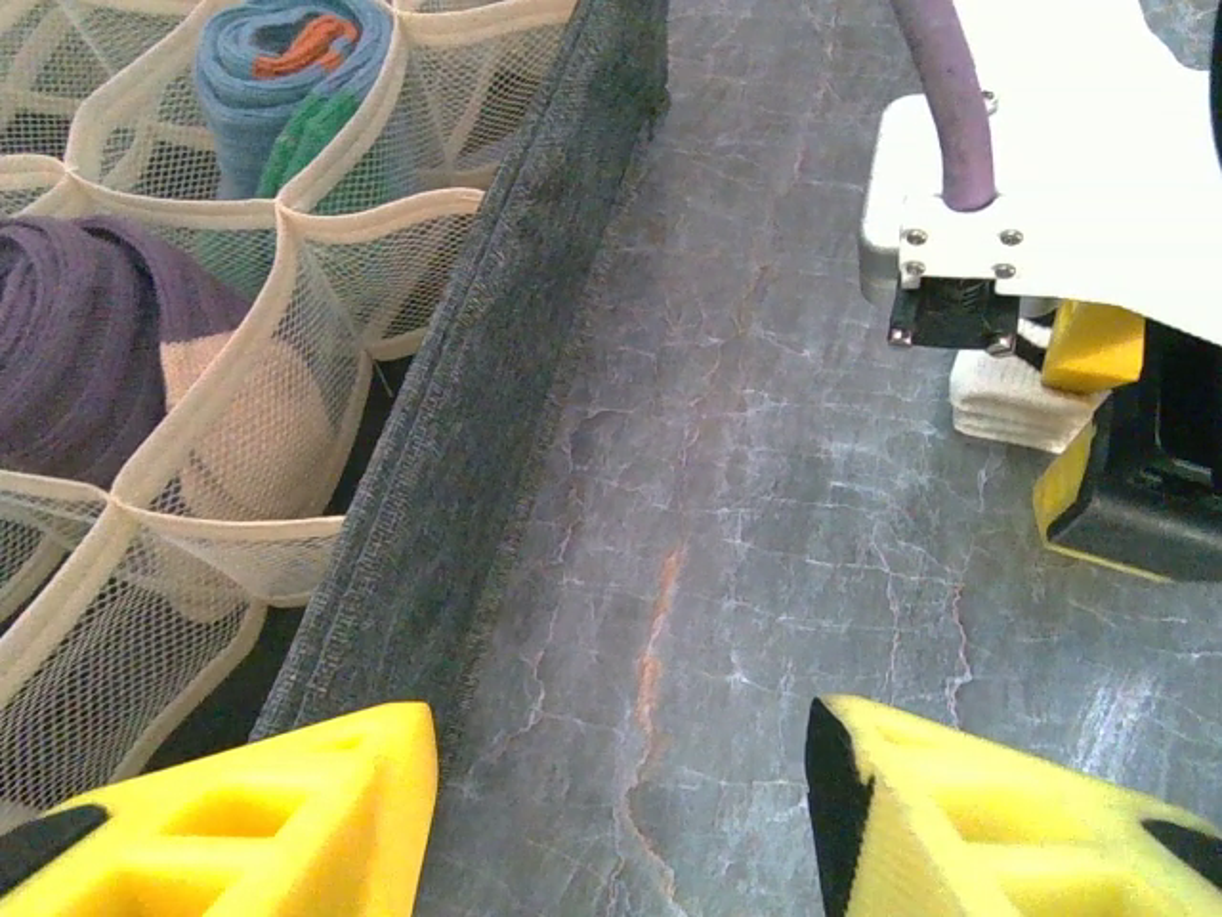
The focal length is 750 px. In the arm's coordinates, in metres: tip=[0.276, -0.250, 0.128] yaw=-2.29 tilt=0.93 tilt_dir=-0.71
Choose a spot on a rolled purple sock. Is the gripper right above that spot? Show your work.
Rolled purple sock: pixel (77, 363)
Going straight down, the gripper lands at: (624, 796)
Error right in the picture ≈ -0.122 m
Error up in the picture ≈ 0.085 m
Picture right, in the arm's axes = (cos(yaw), sin(yaw)) = (cos(-2.29), sin(-2.29)) = (-0.659, -0.752)
Picture up, in the arm's axes = (-sin(yaw), cos(yaw)) = (0.752, -0.659)
Move = error right × picture right + error up × picture up = -0.122 × (-0.659, -0.752) + 0.085 × (0.752, -0.659) = (0.144, 0.036) m
Goal = tip + move = (0.276, -0.250) + (0.144, 0.036) = (0.420, -0.214) m
Distance to move = √(0.144² + 0.036²) = 0.148 m
Lined up (within 0.02 m)? 0.148 ≥ 0.02, so no
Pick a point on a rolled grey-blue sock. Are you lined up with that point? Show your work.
Rolled grey-blue sock: pixel (287, 77)
Going straight down, the gripper lands at: (624, 796)
Error right in the picture ≈ -0.084 m
Error up in the picture ≈ 0.166 m
Picture right, in the arm's axes = (cos(yaw), sin(yaw)) = (cos(-2.29), sin(-2.29)) = (-0.659, -0.752)
Picture up, in the arm's axes = (-sin(yaw), cos(yaw)) = (0.752, -0.659)
Move = error right × picture right + error up × picture up = -0.084 × (-0.659, -0.752) + 0.166 × (0.752, -0.659) = (0.180, -0.046) m
Goal = tip + move = (0.276, -0.250) + (0.180, -0.046) = (0.456, -0.296) m
Distance to move = √(0.180² + (-0.046)²) = 0.186 m
Lined up (within 0.02 m)? 0.186 ≥ 0.02, so no
